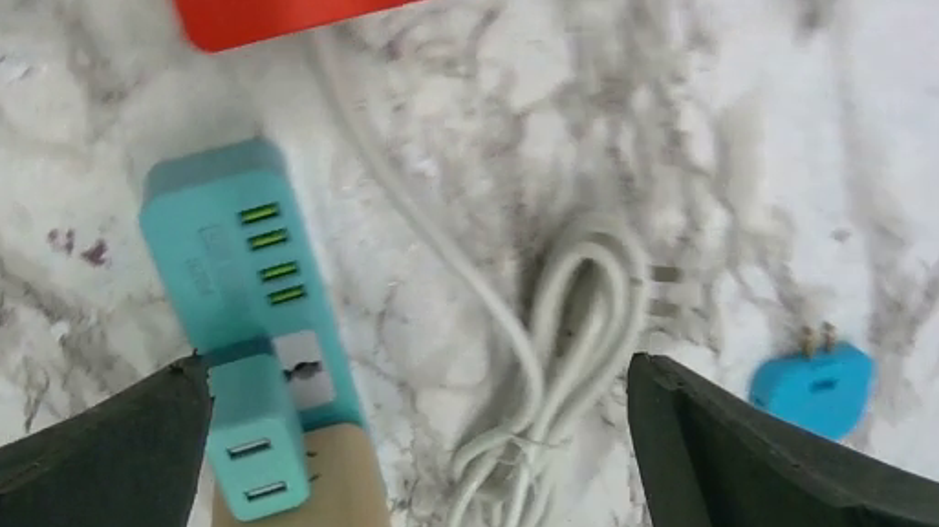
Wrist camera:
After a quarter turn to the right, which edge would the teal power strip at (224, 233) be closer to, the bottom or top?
top
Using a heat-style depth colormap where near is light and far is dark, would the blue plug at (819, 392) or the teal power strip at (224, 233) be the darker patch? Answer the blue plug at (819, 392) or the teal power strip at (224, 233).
the blue plug
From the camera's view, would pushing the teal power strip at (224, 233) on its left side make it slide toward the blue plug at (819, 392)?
yes
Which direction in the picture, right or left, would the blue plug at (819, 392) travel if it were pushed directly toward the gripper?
left
